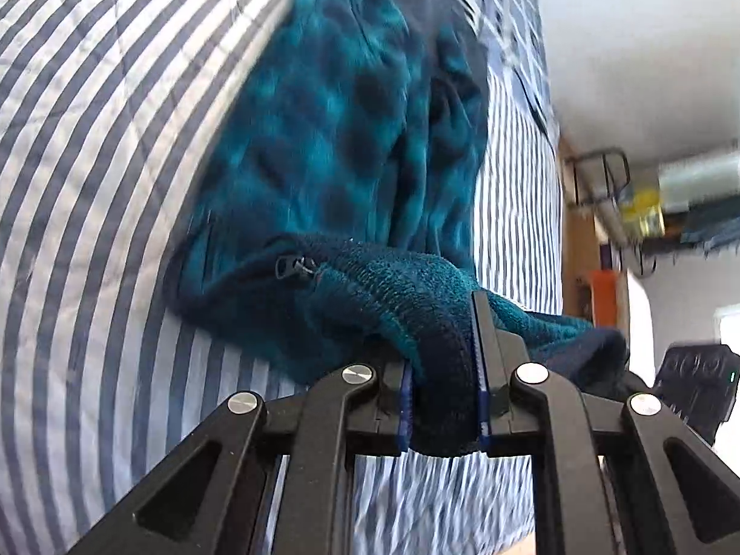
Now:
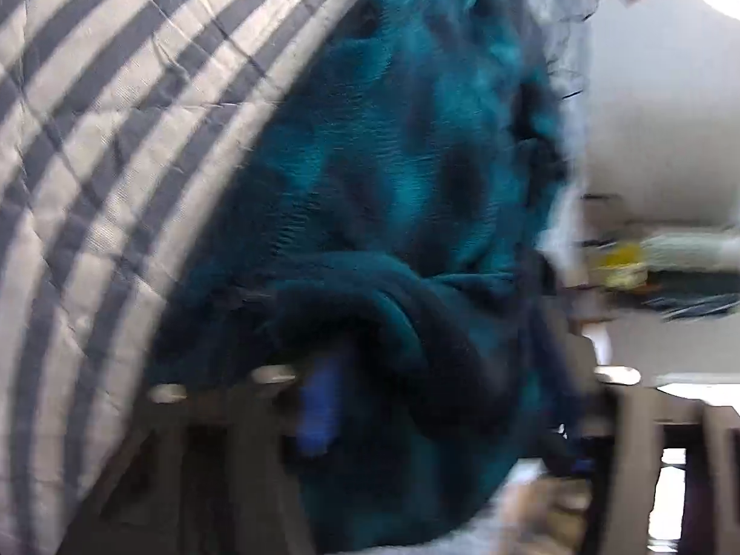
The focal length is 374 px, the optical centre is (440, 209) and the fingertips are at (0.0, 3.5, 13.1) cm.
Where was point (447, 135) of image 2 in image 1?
[352, 70]
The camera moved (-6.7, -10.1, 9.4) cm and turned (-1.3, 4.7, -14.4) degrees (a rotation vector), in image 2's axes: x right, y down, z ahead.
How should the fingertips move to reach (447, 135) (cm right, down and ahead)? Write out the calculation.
Same point in image 1: (352, 70)
Lens distortion: too large to triangulate
Depth by eye ~ 18.6 cm
Right of the camera = (x - centre x) * depth / focal length = (447 - 440) * 18.6 / 374 = 0.3 cm
Down from the camera = (y - centre y) * depth / focal length = (135 - 209) * 18.6 / 374 = -3.7 cm
Offset = (right, down, depth) - fingertips = (0.3, -3.7, 18.6) - (0.0, 3.5, 13.1) = (0.3, -7.2, 5.5) cm
Would the fingertips close on that exact spot? no
